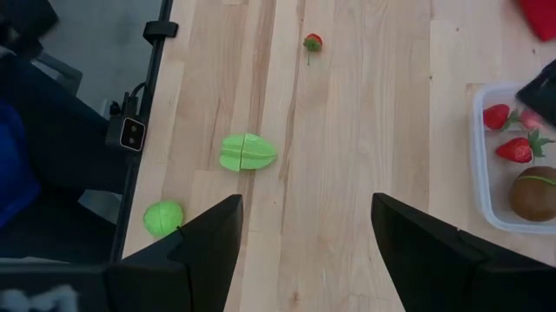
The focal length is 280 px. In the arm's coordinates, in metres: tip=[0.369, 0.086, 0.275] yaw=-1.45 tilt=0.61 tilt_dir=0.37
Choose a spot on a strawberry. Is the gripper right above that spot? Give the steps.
Strawberry: pixel (519, 151)
Spot straight below the gripper: (321, 219)
Error right in the picture ≈ 0.237 m
Error up in the picture ≈ 0.078 m
Picture right, in the arm's axes = (cos(yaw), sin(yaw)) = (cos(-1.45), sin(-1.45)) = (0.121, -0.993)
Picture up, in the arm's axes = (-sin(yaw), cos(yaw)) = (0.993, 0.121)
Move = error right × picture right + error up × picture up = 0.237 × (0.121, -0.993) + 0.078 × (0.993, 0.121) = (0.106, -0.226) m
Goal = tip + move = (0.369, 0.086) + (0.106, -0.226) = (0.475, -0.140) m
Distance to move = √(0.106² + (-0.226)²) = 0.250 m
Lined up (within 0.02 m)? 0.250 ≥ 0.02, so no
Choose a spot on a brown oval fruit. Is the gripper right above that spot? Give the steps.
Brown oval fruit: pixel (533, 186)
Spot straight below the gripper: (321, 219)
Error right in the picture ≈ 0.236 m
Error up in the picture ≈ 0.033 m
Picture right, in the arm's axes = (cos(yaw), sin(yaw)) = (cos(-1.45), sin(-1.45)) = (0.121, -0.993)
Picture up, in the arm's axes = (-sin(yaw), cos(yaw)) = (0.993, 0.121)
Move = error right × picture right + error up × picture up = 0.236 × (0.121, -0.993) + 0.033 × (0.993, 0.121) = (0.061, -0.230) m
Goal = tip + move = (0.369, 0.086) + (0.061, -0.230) = (0.430, -0.144) m
Distance to move = √(0.061² + (-0.230)²) = 0.238 m
Lined up (within 0.02 m)? 0.238 ≥ 0.02, so no
